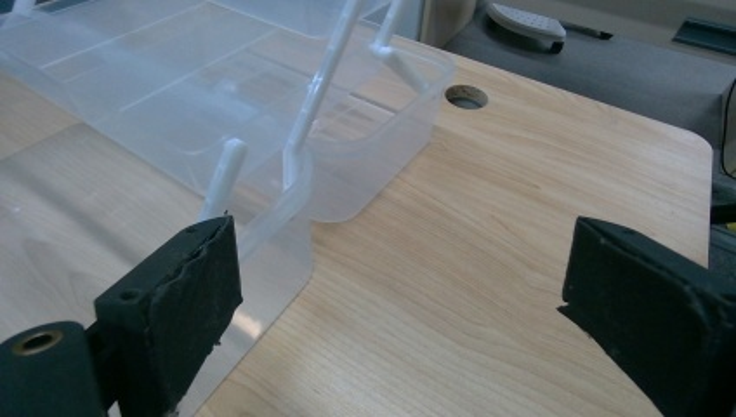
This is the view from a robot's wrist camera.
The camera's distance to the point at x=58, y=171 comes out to 35 centimeters.
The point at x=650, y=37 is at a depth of 84 centimeters.
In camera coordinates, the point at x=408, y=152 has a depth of 35 centimeters.
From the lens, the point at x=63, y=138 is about 39 centimeters away.
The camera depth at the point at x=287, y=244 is 25 centimeters.
